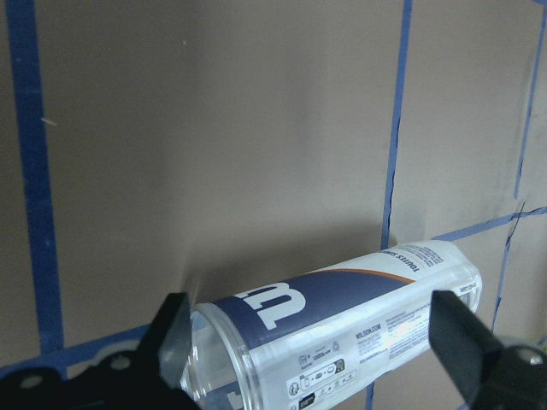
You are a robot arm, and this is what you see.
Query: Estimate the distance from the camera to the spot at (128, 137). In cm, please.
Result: 19.4
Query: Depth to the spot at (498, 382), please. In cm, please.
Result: 8.8
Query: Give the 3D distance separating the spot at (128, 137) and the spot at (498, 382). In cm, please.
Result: 17.7
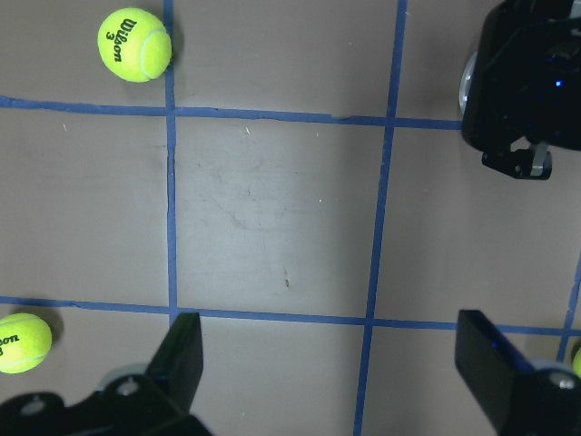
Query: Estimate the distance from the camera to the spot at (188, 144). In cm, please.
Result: 46.9
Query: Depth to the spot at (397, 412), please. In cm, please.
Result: 54.6
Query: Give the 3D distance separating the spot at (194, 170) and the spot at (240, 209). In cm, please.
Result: 6.7
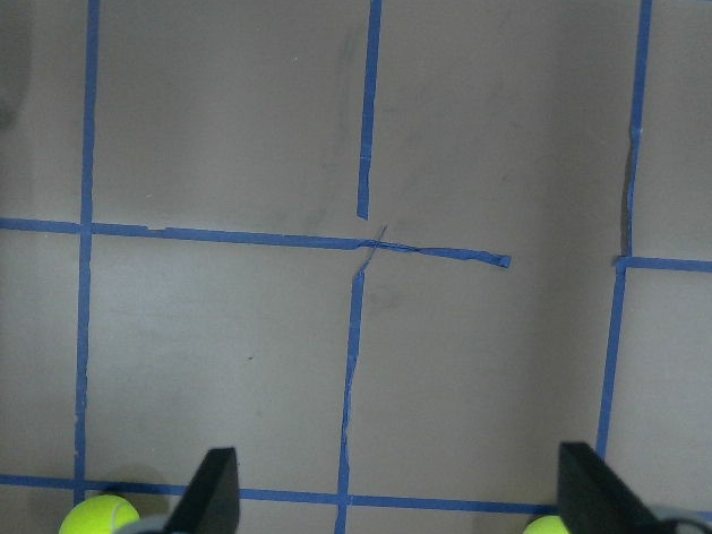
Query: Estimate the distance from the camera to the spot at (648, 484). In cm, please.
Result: 48.8
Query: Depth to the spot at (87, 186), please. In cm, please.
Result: 46.0
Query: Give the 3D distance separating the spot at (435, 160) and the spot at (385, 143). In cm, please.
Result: 4.6
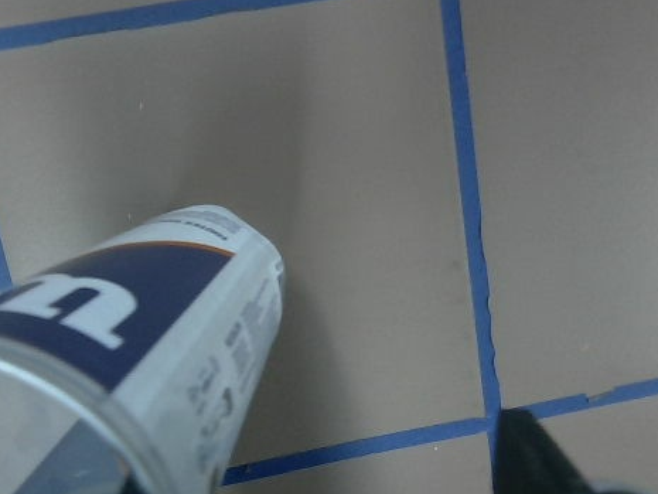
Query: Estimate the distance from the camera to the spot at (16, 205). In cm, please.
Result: 31.3
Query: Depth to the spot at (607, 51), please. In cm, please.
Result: 34.8
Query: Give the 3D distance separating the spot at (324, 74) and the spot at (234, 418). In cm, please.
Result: 21.1
